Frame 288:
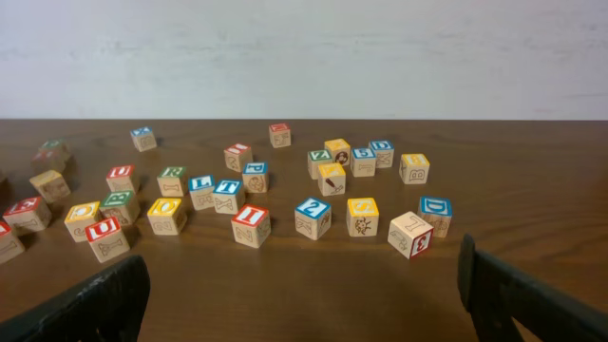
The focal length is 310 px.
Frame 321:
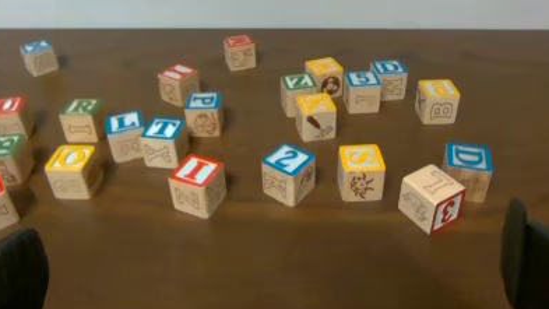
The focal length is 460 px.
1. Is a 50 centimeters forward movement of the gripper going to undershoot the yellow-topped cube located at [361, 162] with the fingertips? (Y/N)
N.
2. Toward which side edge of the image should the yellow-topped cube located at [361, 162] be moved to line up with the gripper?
Left.
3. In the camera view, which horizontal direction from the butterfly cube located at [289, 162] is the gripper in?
Left.
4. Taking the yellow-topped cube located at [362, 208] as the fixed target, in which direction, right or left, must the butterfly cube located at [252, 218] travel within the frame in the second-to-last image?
Right.
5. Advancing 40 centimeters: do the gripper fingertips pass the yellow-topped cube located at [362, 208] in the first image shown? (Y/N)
Y.
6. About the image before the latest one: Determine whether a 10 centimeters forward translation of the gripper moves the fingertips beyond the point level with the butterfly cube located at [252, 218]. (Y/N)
N.
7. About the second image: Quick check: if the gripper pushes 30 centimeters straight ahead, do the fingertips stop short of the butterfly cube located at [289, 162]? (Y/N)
N.
